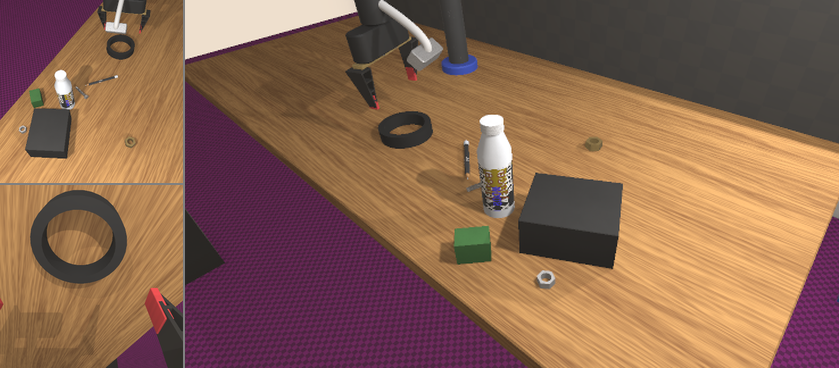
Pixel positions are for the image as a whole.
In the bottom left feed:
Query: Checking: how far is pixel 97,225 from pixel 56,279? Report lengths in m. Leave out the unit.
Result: 0.096
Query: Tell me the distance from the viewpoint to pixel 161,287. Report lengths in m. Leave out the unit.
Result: 0.223
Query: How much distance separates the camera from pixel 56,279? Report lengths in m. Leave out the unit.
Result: 0.210
